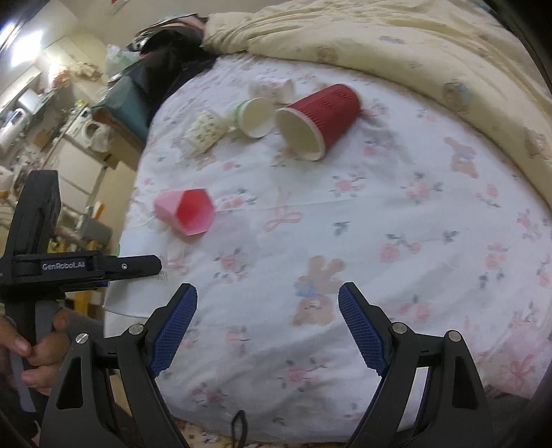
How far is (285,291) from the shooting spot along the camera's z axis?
0.225 m

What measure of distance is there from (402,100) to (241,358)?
1.431 ft

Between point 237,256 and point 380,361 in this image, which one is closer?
point 380,361

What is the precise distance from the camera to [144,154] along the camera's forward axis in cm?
46.4

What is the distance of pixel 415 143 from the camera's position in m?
0.220

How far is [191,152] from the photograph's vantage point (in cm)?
41.0

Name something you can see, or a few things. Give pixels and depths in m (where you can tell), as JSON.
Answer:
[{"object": "patterned cup", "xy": [205, 133], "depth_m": 0.352}, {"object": "pink faceted cup", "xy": [188, 212], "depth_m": 0.274}, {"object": "cream duvet", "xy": [397, 45]}, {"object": "red cup", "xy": [319, 119], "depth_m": 0.230}, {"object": "green-and-white cup", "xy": [254, 115], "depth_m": 0.318}, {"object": "floral sheet", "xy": [345, 241], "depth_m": 0.223}]

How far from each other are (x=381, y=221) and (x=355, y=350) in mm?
141

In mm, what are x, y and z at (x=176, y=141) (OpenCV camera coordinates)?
(-220, -213, 452)

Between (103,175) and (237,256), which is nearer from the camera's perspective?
(237,256)

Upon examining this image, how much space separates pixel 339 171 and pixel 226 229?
17.4 centimetres

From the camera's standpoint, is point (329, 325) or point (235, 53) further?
point (235, 53)

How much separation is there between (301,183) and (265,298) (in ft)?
0.511

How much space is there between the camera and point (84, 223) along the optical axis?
3.817 ft

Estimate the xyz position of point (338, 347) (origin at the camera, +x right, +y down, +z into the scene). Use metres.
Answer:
(0.068, 0.114, 0.173)

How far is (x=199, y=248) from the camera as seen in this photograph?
11.67 inches

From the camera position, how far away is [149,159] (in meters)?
0.443

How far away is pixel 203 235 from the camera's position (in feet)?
0.994
